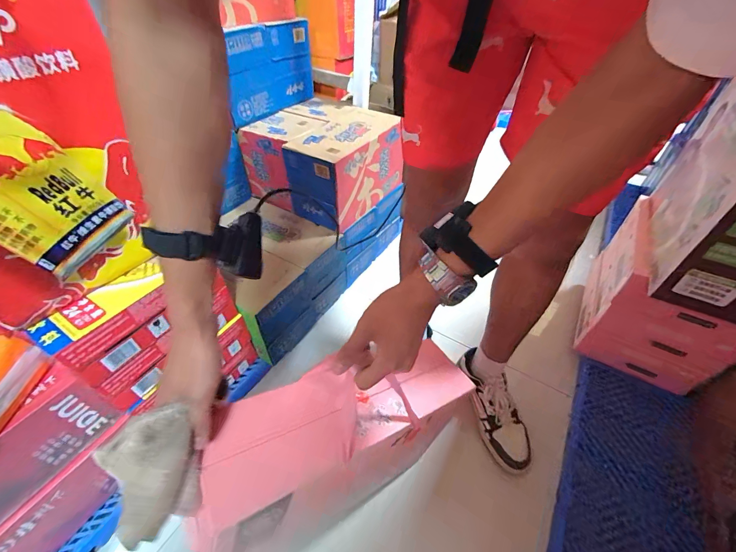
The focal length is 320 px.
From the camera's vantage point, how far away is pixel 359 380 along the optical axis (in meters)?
0.37

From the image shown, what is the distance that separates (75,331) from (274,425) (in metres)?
0.33

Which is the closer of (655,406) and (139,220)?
(139,220)

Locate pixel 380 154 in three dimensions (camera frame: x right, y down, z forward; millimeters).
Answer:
(36, -351, 921)

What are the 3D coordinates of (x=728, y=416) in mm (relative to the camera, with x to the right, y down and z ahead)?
(738, 287, 653)

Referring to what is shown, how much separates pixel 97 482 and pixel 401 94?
0.89m

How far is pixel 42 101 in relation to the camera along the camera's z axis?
0.37 m

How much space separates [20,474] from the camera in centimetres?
49.4

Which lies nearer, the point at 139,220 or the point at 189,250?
the point at 189,250

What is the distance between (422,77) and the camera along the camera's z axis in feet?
1.55

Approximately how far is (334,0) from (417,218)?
83.3 centimetres

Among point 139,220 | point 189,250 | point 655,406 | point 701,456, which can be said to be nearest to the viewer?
point 189,250

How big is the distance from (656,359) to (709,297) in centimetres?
28.5

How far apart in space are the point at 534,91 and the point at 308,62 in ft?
2.73

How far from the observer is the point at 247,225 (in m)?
0.33

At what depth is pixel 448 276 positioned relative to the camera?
31.4 cm

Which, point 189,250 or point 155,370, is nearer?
point 189,250

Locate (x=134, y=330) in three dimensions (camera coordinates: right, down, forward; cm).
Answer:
(-38.4, 9.0, 52.5)

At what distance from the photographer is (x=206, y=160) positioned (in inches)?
11.58

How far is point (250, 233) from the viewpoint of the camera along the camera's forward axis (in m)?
0.34

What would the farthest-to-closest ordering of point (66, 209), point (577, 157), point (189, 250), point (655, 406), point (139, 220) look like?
point (655, 406) > point (139, 220) > point (66, 209) > point (189, 250) > point (577, 157)

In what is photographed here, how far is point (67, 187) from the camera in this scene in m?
0.43

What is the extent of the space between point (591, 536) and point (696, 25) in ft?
2.67
